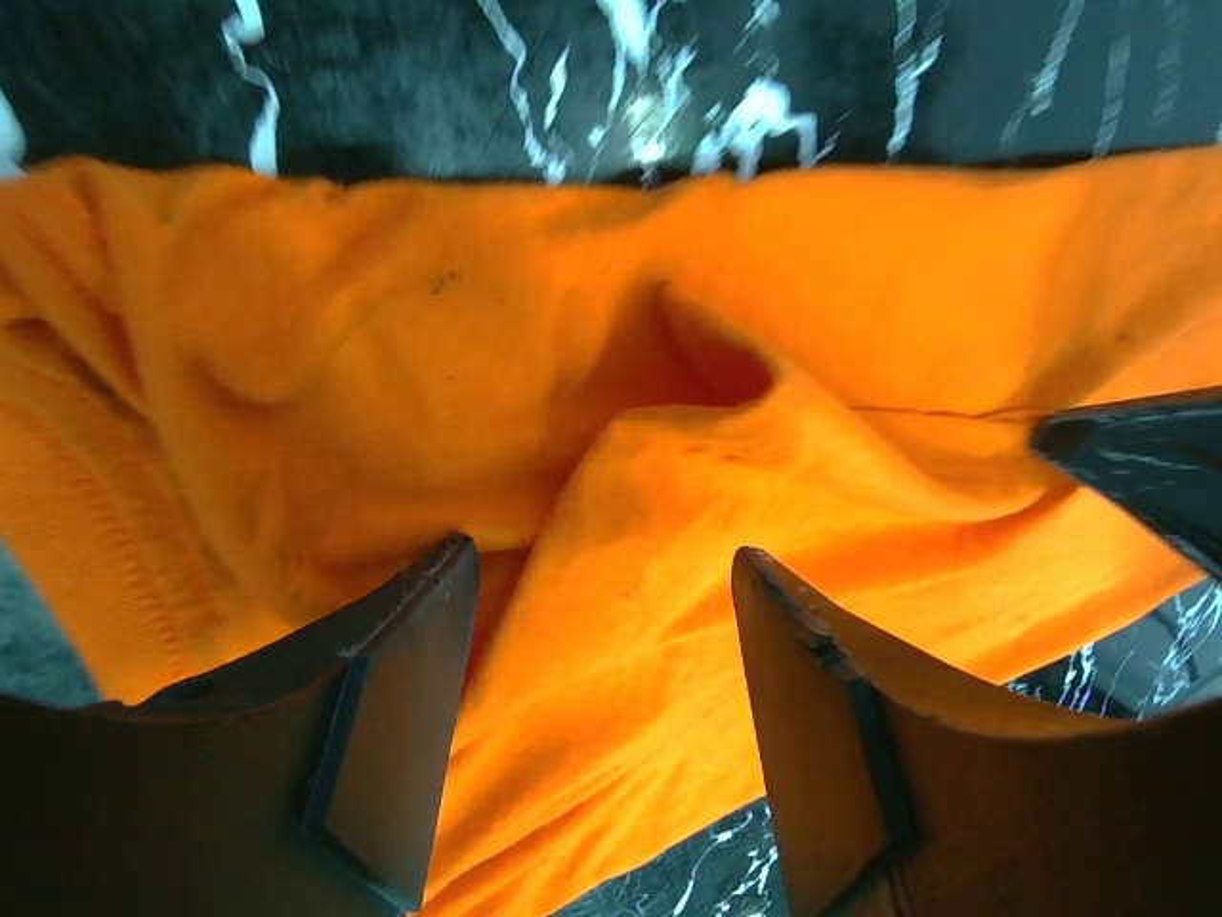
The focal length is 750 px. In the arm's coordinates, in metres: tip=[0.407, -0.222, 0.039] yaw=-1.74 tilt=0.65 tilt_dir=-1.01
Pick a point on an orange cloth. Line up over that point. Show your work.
Orange cloth: pixel (273, 383)
Where the gripper would land: (592, 549)
Gap right in the image ~ -0.053 m
Gap up in the image ~ 0.042 m
Image right, in the arm's axes = (cos(yaw), sin(yaw)) = (cos(-1.74), sin(-1.74)) = (-0.168, -0.986)
Image up, in the arm's axes = (-sin(yaw), cos(yaw)) = (0.986, -0.168)
Move = gap right * image right + gap up * image up = -0.053 * (-0.168, -0.986) + 0.042 * (0.986, -0.168) = (0.050, 0.045) m
New position = tip + move = (0.407, -0.222) + (0.050, 0.045) = (0.457, -0.177) m
Length of the move = sqrt(0.050**2 + 0.045**2) = 0.067 m
Lined up already (within 0.02 m)? 0.067 >= 0.02, so no
